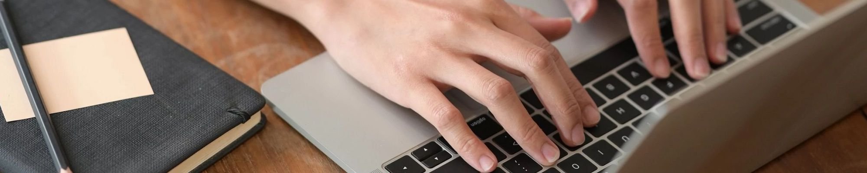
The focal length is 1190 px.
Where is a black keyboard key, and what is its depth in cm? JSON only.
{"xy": [605, 61], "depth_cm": 92.5}
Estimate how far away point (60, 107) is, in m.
0.82
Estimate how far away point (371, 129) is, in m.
0.84
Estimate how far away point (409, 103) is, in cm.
85.8
